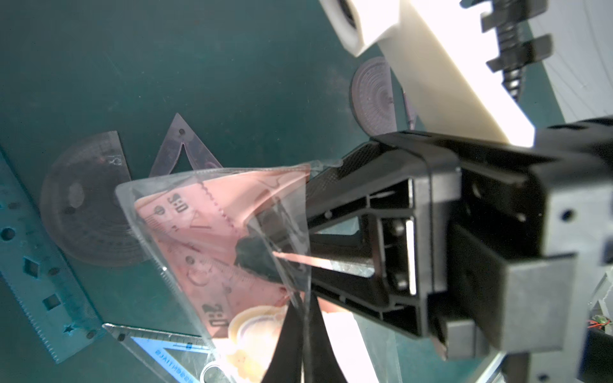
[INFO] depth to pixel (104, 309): 156 mm.
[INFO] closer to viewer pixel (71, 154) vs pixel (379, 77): Pixel (71, 154).
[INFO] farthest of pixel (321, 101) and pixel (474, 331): Pixel (321, 101).
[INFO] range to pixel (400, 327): 99 mm.
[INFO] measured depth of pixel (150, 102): 175 mm.
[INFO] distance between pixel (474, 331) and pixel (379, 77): 244 mm.
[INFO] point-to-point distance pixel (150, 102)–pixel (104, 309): 151 mm.
